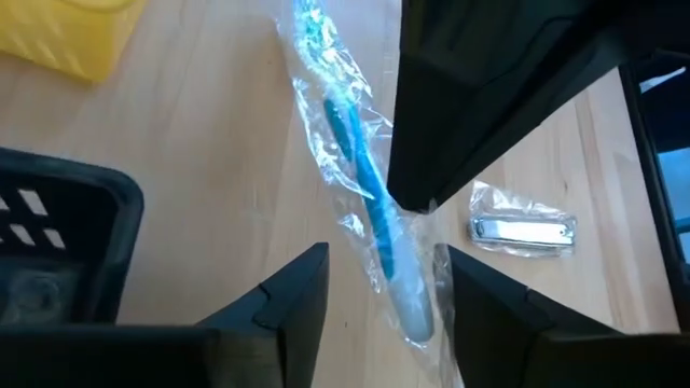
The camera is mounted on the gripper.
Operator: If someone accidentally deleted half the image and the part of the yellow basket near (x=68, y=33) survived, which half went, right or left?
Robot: right
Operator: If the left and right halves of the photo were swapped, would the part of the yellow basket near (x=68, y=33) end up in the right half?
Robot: yes
